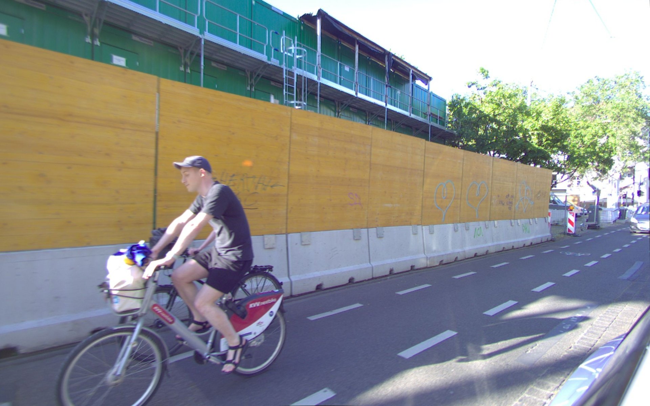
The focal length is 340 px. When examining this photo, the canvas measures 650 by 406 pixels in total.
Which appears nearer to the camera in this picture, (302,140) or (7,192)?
(7,192)

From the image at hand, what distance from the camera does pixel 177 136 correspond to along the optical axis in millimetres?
4417

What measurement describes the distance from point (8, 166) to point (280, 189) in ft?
10.7

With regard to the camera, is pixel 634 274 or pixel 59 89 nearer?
pixel 59 89

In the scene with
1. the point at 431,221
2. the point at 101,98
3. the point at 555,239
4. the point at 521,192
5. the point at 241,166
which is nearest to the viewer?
the point at 101,98

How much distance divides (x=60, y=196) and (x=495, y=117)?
2772 cm

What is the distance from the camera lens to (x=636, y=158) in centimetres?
5228

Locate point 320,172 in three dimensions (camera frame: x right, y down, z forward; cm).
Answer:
(0, -46, 598)

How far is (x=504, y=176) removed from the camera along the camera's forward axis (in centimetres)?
1126

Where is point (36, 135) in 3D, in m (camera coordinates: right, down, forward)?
(-2.96, -0.64, 3.49)

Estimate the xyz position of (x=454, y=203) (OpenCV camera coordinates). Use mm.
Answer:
(3675, 111, 9228)

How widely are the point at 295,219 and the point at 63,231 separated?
10.3 ft

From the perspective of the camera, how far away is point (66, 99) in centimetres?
362

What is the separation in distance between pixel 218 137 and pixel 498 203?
9.75 metres

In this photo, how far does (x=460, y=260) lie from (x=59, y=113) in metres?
8.98

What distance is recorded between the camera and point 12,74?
10.9 feet

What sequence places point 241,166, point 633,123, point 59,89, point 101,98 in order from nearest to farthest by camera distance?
point 59,89 → point 101,98 → point 241,166 → point 633,123

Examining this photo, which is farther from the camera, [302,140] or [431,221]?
[431,221]

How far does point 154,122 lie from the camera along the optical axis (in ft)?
13.9

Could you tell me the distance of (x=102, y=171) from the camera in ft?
12.7

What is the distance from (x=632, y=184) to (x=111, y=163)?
75867 millimetres

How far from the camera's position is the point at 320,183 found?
5.99 metres

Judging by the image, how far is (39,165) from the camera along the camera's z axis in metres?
3.52
